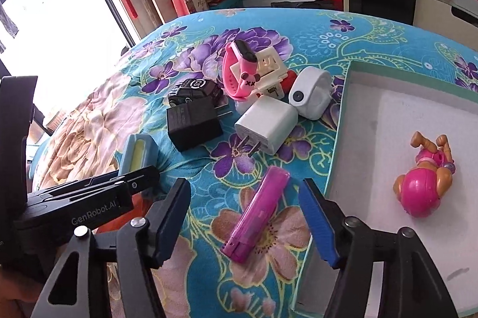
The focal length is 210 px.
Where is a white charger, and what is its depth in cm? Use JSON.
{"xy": [267, 127], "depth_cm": 17.1}
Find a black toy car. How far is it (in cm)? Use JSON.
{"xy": [194, 93], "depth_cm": 22.6}
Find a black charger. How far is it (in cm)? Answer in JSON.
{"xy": [194, 123], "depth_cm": 19.0}
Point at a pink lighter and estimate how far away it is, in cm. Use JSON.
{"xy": [257, 214], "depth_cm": 14.3}
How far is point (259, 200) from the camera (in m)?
0.149
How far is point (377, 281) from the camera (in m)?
0.090
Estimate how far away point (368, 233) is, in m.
0.063
